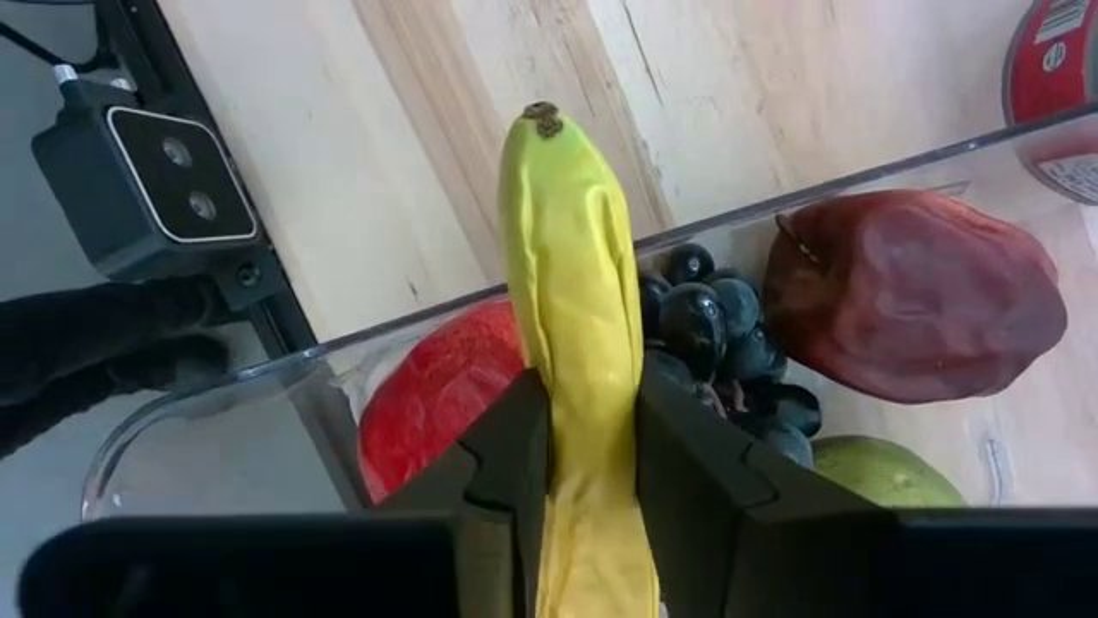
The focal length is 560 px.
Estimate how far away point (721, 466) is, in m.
0.068
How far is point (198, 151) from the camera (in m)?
0.177
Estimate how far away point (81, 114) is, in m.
0.149
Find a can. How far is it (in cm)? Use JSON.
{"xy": [1050, 74], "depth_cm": 17.4}
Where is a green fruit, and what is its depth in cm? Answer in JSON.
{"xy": [867, 464], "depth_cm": 15.0}
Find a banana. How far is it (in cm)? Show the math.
Pixel: (561, 198)
Opposite edges: (532, 366), (642, 355)
Size in pixels = √((642 − 532)² + (366 − 355)²) = 111 px
Physical size ≈ 1.9 cm
Distance from the camera = focal length × physical size / size in pixels = 560 × 1.9 / 111 = 9.6 cm
